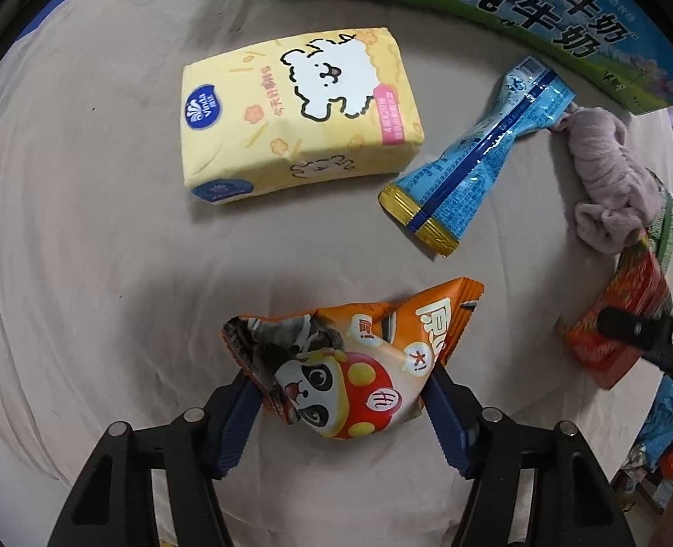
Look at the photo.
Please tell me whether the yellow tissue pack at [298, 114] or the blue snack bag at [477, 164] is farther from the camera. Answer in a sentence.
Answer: The blue snack bag is deeper.
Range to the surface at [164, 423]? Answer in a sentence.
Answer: That's 0.149 m.
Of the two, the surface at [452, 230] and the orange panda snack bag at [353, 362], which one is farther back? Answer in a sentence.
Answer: The surface at [452, 230] is farther.
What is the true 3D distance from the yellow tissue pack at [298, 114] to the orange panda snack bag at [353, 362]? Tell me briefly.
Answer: 0.095 m
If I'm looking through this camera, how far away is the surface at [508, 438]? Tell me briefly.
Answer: Looks like 0.058 m.
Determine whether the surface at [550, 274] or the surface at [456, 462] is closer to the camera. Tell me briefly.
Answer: The surface at [456, 462], it seems.
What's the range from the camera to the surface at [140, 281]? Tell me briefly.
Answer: Around 0.139 m.
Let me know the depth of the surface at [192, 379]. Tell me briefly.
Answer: Looks like 0.146 m.
